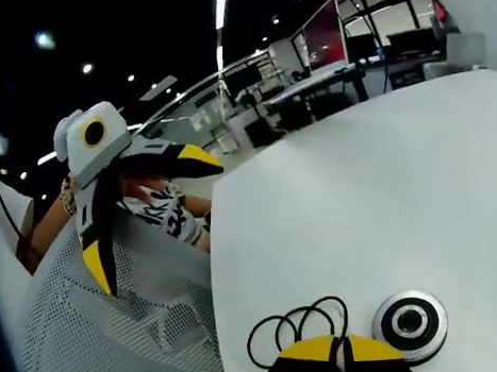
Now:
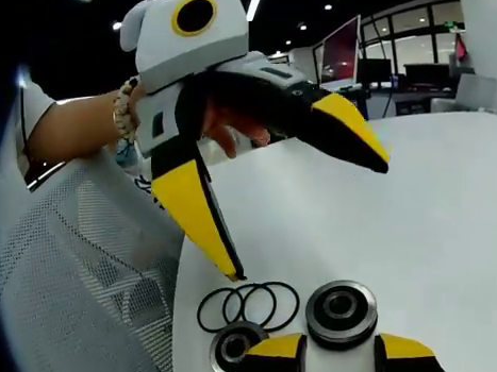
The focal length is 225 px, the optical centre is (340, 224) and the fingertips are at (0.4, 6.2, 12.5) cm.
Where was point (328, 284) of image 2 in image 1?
[391, 297]
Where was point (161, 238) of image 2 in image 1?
[186, 270]
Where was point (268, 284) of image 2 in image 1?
[318, 303]
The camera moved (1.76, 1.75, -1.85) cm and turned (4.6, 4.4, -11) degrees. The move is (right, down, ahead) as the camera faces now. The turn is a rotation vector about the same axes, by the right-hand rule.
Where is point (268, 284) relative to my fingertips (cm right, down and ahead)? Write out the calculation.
Same point in image 1: (318, 303)
Lens distortion: small
With the camera's turn undone = (318, 303) rotated by (-4.6, -4.4, 11) degrees = (282, 317)
Disparity in y = 317 − 284 = 33 px
Pixels from centre = 317 − 224 = 93 px
Depth = (focal length × move down − pixels from centre × move ahead) / disparity = (225 × 1.75 − 93 × (-1.85)) / 33 = (393.75 − (-172.05)) / 33 = 565.8 / 33 = 17.1 cm
Right of the camera ≈ -5.9 cm
Down from the camera ≈ 4.9 cm
Offset = (right, down, depth) − fingertips = (-5.9, 4.9, 17.1) − (0.4, 6.2, 12.5) = (-6.3, -1.3, 4.6) cm
Between the fingers? no
